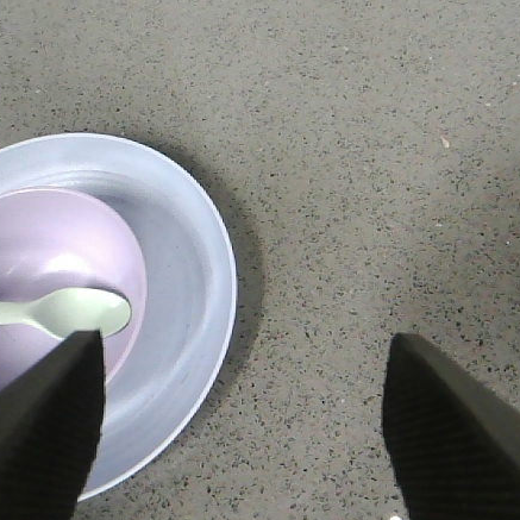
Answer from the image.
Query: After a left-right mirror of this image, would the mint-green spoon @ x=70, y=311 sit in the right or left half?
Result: right
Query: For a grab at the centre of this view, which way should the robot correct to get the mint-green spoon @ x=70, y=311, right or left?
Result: left
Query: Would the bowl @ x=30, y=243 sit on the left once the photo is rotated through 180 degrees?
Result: no
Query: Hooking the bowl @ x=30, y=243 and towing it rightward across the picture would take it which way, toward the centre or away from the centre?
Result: toward the centre
